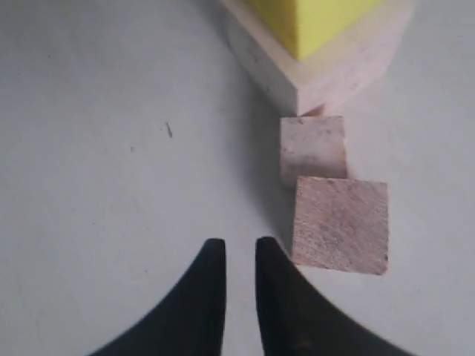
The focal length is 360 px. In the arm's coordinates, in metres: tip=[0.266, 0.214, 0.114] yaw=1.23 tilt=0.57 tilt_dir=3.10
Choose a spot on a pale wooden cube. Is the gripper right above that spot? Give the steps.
Pale wooden cube: at (312, 141)
Going straight down, the gripper lands at: (270, 249)
Offset right in the image ≈ 0.029 m
Offset up in the image ≈ 0.065 m
Image right, in the arm's axes = (cos(yaw), sin(yaw)) = (cos(1.23), sin(1.23)) = (0.334, 0.942)
Image up, in the arm's axes = (-sin(yaw), cos(yaw)) = (-0.942, 0.334)
Move = offset right * image right + offset up * image up = 0.029 * (0.334, 0.942) + 0.065 * (-0.942, 0.334) = (-0.052, 0.049) m
Target = tip + move = (0.266, 0.214) + (-0.052, 0.049) = (0.214, 0.263) m
Distance to move = sqrt((-0.052)^2 + 0.049^2) = 0.071 m
Lined up (within 0.02 m)? 0.071 >= 0.02, so no
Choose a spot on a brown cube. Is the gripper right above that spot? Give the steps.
Brown cube: at (340, 225)
Going straight down, the gripper lands at: (270, 249)
Offset right in the image ≈ 0.041 m
Offset up in the image ≈ 0.016 m
Image right, in the arm's axes = (cos(yaw), sin(yaw)) = (cos(1.23), sin(1.23)) = (0.334, 0.942)
Image up, in the arm's axes = (-sin(yaw), cos(yaw)) = (-0.942, 0.334)
Move = offset right * image right + offset up * image up = 0.041 * (0.334, 0.942) + 0.016 * (-0.942, 0.334) = (-0.001, 0.044) m
Target = tip + move = (0.266, 0.214) + (-0.001, 0.044) = (0.265, 0.258) m
Distance to move = sqrt((-0.001)^2 + 0.044^2) = 0.044 m
Lined up (within 0.02 m)? 0.044 >= 0.02, so no
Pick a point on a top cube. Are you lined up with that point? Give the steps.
Top cube: at (302, 25)
Going straight down, the gripper lands at: (270, 249)
Offset right in the image ≈ 0.021 m
Offset up in the image ≈ 0.101 m
Image right, in the arm's axes = (cos(yaw), sin(yaw)) = (cos(1.23), sin(1.23)) = (0.334, 0.942)
Image up, in the arm's axes = (-sin(yaw), cos(yaw)) = (-0.942, 0.334)
Move = offset right * image right + offset up * image up = 0.021 * (0.334, 0.942) + 0.101 * (-0.942, 0.334) = (-0.088, 0.054) m
Target = tip + move = (0.266, 0.214) + (-0.088, 0.054) = (0.178, 0.268) m
Distance to move = sqrt((-0.088)^2 + 0.054^2) = 0.103 m
Lined up (within 0.02 m)? 0.103 >= 0.02, so no
